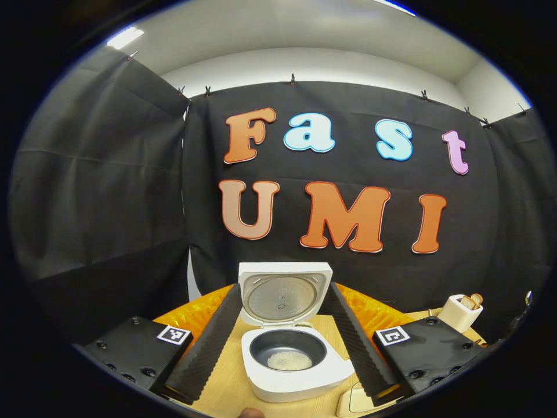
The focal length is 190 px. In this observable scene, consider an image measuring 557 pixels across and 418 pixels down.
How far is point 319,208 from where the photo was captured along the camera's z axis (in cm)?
75.5

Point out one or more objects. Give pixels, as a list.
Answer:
- rice cooker (292,371)

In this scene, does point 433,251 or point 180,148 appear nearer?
point 433,251

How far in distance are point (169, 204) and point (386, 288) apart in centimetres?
116.0

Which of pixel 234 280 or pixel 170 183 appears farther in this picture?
pixel 234 280

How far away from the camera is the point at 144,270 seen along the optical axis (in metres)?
0.613

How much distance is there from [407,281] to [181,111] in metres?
1.617

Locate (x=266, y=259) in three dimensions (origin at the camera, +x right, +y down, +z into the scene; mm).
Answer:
(-56, 266, 837)

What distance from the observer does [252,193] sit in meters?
0.840

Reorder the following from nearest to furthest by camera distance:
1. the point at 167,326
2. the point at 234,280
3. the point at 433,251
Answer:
1. the point at 167,326
2. the point at 433,251
3. the point at 234,280

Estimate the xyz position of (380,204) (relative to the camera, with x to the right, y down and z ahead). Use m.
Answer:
(0.427, -0.025, 0.692)

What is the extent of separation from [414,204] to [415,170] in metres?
0.176

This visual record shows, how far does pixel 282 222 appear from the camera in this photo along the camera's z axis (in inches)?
31.75

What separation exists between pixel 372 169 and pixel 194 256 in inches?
41.05

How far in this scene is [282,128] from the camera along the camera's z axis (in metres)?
0.800

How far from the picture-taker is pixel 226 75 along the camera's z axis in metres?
0.883

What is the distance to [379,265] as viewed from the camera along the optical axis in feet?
2.300

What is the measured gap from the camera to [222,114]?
2.855ft
